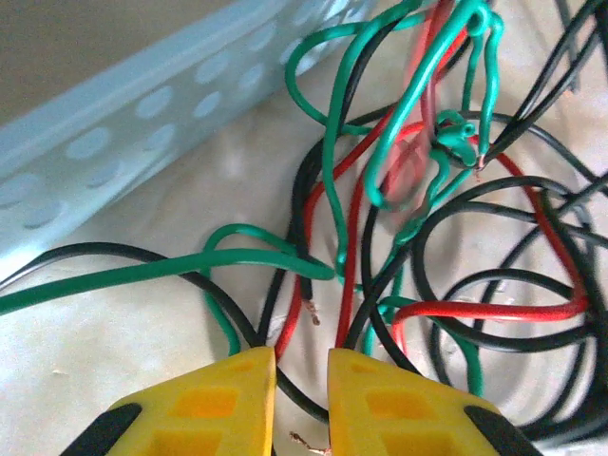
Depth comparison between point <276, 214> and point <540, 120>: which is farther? point <540, 120>
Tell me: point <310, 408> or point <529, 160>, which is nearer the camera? point <310, 408>
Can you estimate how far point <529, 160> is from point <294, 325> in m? 0.12 meters
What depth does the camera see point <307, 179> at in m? 0.12 meters
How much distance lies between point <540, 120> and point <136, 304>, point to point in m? 0.17 meters
